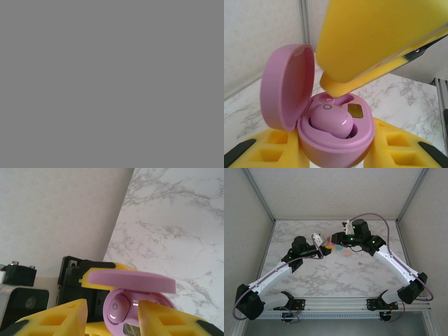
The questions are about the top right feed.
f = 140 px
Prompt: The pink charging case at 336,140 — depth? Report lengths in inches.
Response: 2.2 inches.

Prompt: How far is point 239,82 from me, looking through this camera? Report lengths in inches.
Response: 21.8 inches.

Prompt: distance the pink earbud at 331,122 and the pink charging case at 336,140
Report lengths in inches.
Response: 0.3 inches.

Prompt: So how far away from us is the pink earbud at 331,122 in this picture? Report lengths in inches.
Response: 2.4 inches.

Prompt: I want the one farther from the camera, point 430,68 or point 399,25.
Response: Point 430,68.

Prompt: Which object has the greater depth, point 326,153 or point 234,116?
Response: Point 234,116.

